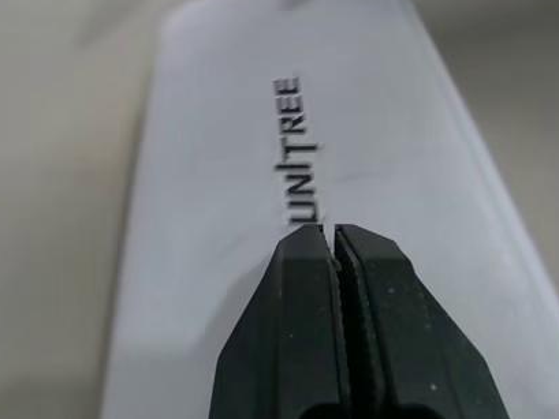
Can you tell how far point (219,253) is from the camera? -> Roughly 10.9 cm.
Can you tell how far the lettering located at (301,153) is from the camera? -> Roughly 12.2 cm.
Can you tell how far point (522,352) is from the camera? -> Roughly 8.7 cm.
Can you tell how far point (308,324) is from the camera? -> Roughly 6.7 cm.
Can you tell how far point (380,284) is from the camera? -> Roughly 7.3 cm.
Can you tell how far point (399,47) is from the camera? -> Roughly 14.2 cm.
